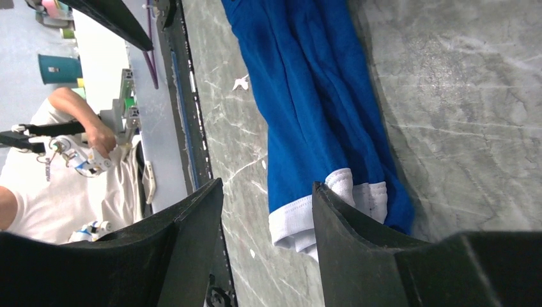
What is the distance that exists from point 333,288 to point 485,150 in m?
0.081

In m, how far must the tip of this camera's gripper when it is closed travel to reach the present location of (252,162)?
0.123

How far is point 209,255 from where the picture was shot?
0.121 metres

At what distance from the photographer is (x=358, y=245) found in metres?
0.063

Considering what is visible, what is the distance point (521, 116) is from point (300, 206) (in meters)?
0.108

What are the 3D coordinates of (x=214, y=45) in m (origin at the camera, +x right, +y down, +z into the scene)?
(-0.070, -0.122, 0.314)

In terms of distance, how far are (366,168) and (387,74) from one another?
49mm

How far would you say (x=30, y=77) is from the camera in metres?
2.286

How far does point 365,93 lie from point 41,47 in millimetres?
3161

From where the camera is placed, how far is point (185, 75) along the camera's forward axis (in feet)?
1.347

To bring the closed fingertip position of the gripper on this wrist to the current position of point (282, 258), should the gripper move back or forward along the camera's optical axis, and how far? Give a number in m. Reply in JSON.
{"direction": "forward", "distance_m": 0.097}

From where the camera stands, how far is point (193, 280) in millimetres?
99

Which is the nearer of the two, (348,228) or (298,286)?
(348,228)

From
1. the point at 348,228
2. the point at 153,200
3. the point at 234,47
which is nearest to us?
the point at 348,228

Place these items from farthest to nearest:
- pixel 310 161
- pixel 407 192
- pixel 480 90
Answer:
pixel 310 161, pixel 407 192, pixel 480 90

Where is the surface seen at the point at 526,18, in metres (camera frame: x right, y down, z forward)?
(0.086, -0.046, 0.095)

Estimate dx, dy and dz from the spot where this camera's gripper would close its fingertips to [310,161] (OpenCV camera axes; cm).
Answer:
(2.6, -1.3, 1.8)

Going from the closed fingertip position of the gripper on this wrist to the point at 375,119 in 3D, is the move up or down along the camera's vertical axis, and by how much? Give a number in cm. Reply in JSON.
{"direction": "up", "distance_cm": 3.6}

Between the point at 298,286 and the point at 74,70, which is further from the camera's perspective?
the point at 74,70

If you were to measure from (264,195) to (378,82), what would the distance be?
0.497ft

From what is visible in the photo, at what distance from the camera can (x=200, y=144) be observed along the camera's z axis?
388 millimetres

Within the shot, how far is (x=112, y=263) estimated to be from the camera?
5.1 cm

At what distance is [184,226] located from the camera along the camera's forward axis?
3.49 inches

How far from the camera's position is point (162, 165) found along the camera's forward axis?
2.029 ft

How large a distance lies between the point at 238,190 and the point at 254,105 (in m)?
0.101

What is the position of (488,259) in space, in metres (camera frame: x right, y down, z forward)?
(0.025, 0.012, 0.032)

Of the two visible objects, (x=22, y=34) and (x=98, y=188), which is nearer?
(x=98, y=188)
